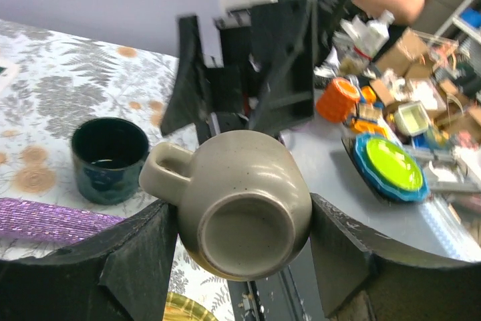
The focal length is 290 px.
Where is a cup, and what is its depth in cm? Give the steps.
Location: (109, 140)
Edges: (110, 118), (110, 204)
Apparent size = 204 - 118 = 86 px
True size: about 11.3 cm
Depth = focal length * true size / apparent size = 290 * 11.3 / 86 = 38.1 cm
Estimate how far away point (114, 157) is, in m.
0.413
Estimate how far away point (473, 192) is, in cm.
80.5
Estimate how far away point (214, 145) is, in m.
0.130
